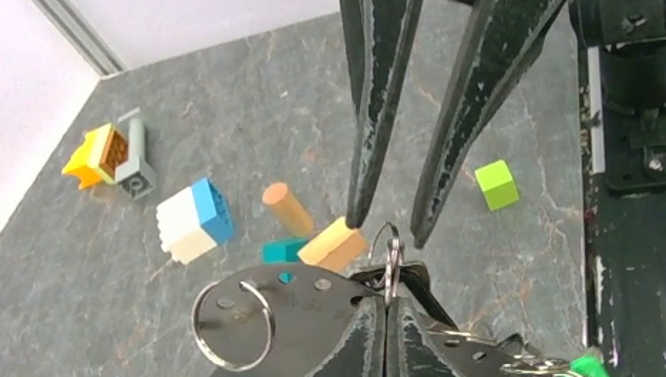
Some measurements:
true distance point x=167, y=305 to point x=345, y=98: 0.277 m
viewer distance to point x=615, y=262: 0.400 m
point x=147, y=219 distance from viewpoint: 0.682 m
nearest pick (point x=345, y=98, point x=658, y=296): point x=658, y=296
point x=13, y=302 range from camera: 0.690 m
